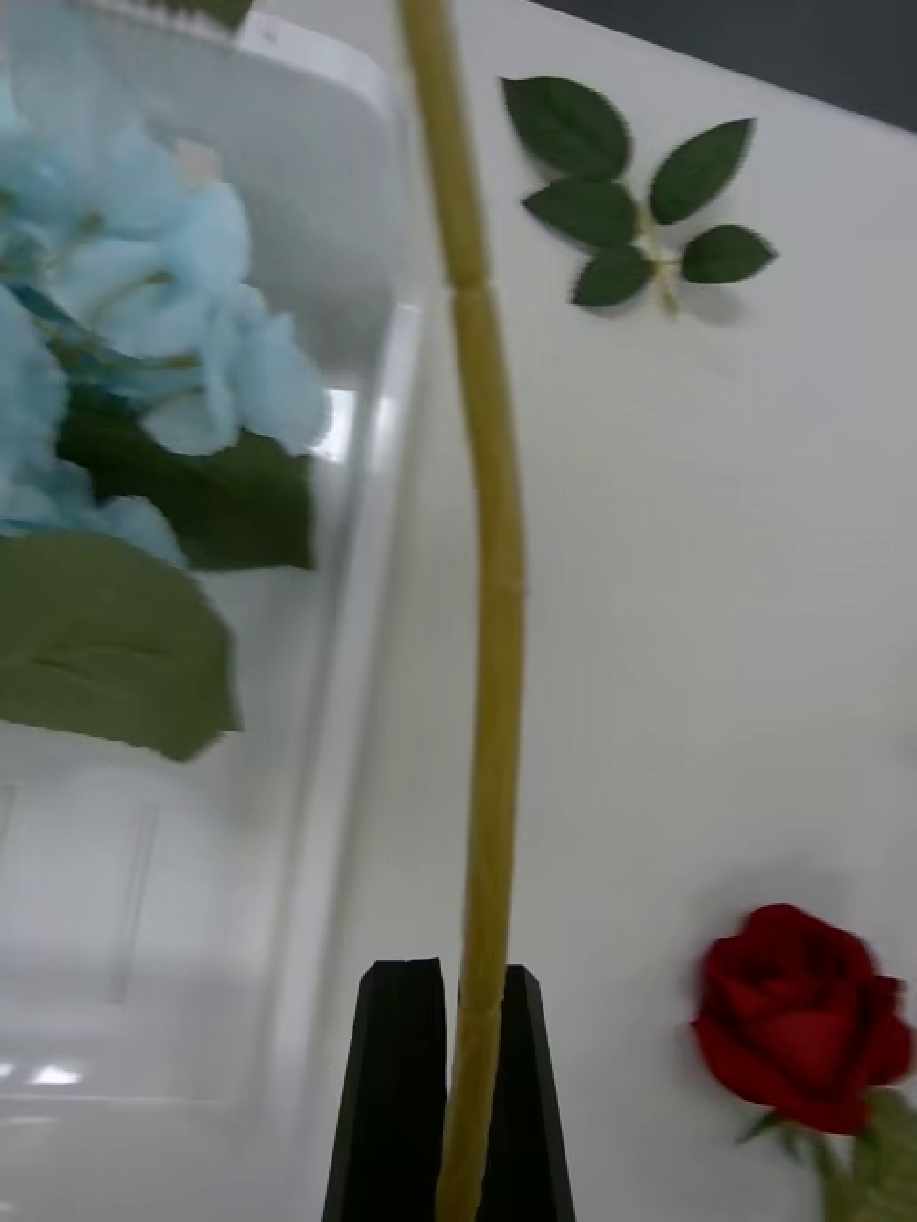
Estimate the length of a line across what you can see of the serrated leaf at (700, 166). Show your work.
Real span: about 2.9 cm
Opposite edges: (680, 146), (722, 188)
Span in the image = sqrt((722 - 680)^2 + (188 - 146)^2) = 59 px
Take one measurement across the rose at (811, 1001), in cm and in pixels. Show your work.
Real span: about 7.9 cm
Opposite edges: (763, 1104), (846, 931)
Span in the image = sqrt((846 - 763)^2 + (1104 - 931)^2) = 192 px
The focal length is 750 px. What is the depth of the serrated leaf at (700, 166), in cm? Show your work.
Distance = focal length * real span / span in the image = 750 * 2.9 / 59 = 36.9 cm
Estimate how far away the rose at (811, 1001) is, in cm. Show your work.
Distance = focal length * real span / span in the image = 750 * 7.9 / 192 = 30.9 cm
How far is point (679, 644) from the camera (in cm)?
35.4
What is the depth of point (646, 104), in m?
0.387
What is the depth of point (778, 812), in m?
0.357
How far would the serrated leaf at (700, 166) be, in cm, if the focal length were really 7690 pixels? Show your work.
Distance = focal length * real span / span in the image = 7690 * 2.9 / 59 = 378.0 cm
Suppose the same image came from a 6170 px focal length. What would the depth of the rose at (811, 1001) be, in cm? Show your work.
Distance = focal length * real span / span in the image = 6170 * 7.9 / 192 = 253.9 cm
